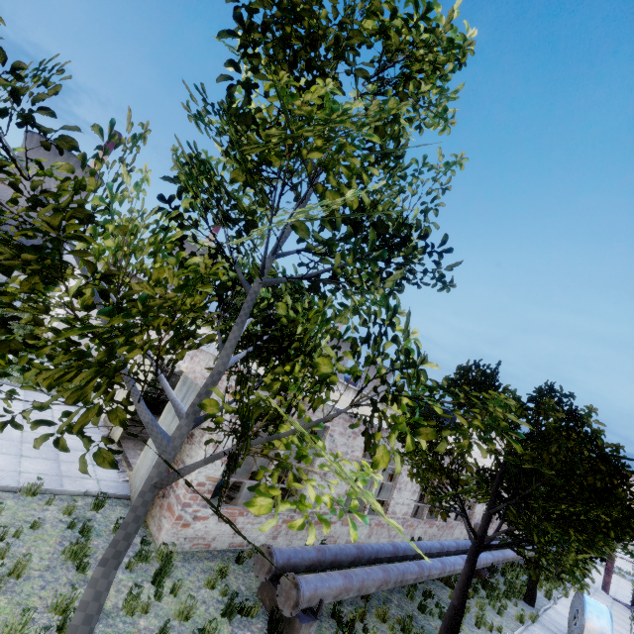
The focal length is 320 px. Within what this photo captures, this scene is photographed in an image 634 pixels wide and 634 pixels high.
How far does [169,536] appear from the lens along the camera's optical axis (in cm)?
823

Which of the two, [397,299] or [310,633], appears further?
[310,633]

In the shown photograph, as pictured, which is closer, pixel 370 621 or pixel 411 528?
pixel 370 621

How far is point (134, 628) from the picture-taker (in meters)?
5.85

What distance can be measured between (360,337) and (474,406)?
26.9 ft

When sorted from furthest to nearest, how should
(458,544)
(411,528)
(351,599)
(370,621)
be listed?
(411,528)
(458,544)
(351,599)
(370,621)

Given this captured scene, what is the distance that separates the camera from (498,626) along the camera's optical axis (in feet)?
38.3

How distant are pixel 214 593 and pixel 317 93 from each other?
10251 millimetres

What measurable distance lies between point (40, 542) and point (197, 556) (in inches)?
143

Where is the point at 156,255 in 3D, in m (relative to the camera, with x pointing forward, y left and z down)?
(3.46, 1.75, -0.67)

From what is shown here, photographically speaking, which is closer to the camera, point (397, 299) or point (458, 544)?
point (397, 299)

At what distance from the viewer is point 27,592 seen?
5641mm

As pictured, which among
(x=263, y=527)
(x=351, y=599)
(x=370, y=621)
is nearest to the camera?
(x=263, y=527)

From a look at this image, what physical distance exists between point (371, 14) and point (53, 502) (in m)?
12.1

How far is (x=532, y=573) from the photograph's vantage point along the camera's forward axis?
821 centimetres

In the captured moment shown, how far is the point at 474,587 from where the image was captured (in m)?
14.3

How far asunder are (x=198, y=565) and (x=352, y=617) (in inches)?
172

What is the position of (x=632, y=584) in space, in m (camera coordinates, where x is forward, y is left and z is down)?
(35.06, -34.90, 29.64)

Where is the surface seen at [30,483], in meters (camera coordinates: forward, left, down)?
(8.02, 7.25, 4.22)

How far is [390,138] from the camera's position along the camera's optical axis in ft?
20.1

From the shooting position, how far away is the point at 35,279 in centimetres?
303

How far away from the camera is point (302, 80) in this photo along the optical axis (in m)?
4.60

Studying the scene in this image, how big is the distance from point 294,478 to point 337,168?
4.03 metres
